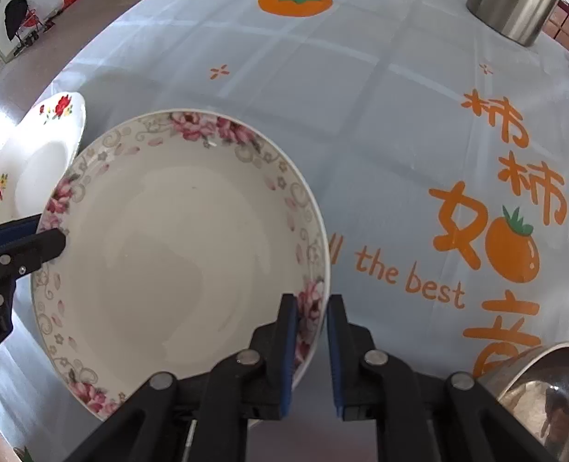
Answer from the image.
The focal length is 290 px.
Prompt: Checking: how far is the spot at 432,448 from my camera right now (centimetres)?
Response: roughly 4 cm

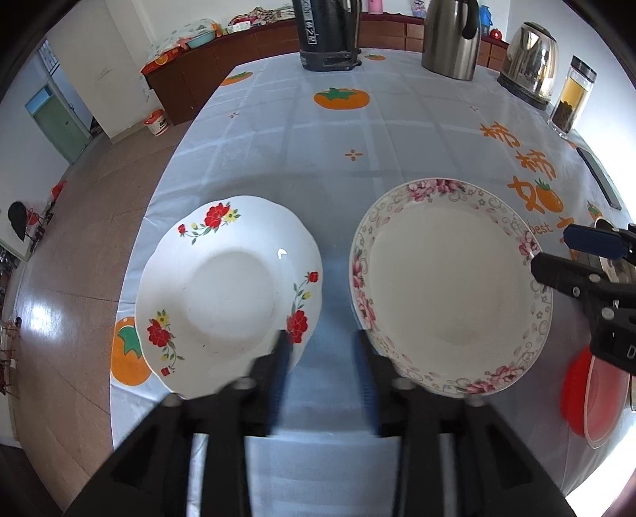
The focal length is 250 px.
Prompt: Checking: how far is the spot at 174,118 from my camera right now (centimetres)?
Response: roughly 195 cm

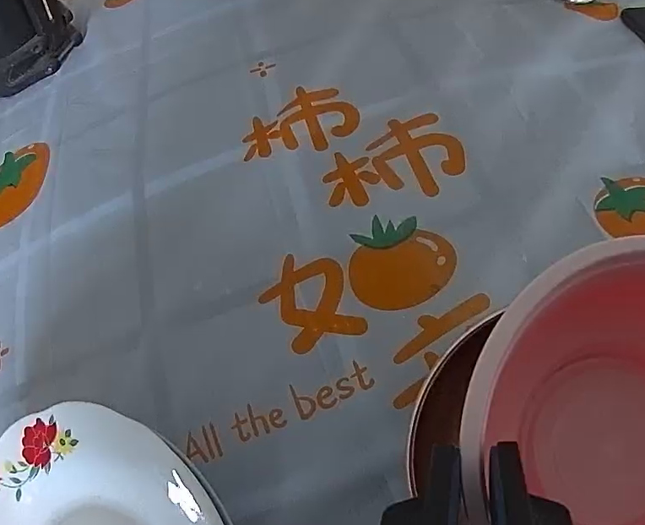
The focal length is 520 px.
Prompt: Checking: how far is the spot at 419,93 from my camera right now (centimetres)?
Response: roughly 34 cm

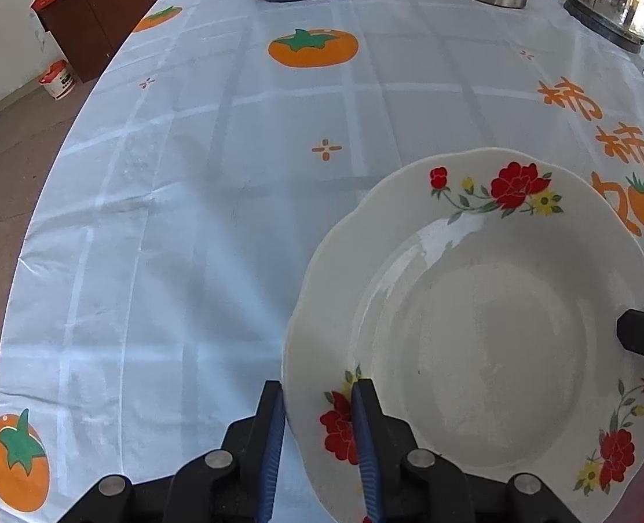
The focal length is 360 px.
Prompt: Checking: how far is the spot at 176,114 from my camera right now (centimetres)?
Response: roughly 29 cm

